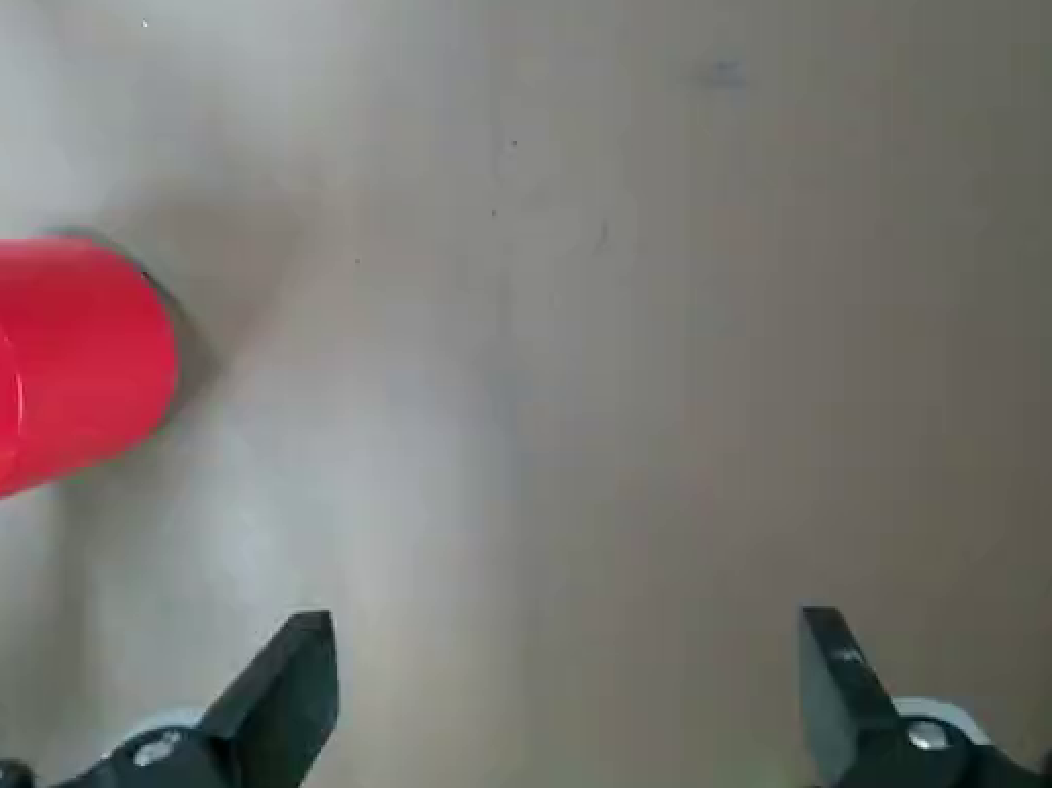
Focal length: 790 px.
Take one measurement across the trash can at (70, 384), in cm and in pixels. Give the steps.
Real size: about 17.5 cm
Endpoints: (70, 237), (70, 472)
Size in the image = 472 - 237 = 235 px
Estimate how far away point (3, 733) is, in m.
0.694
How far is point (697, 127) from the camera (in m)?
0.596
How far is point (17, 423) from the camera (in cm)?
47.7
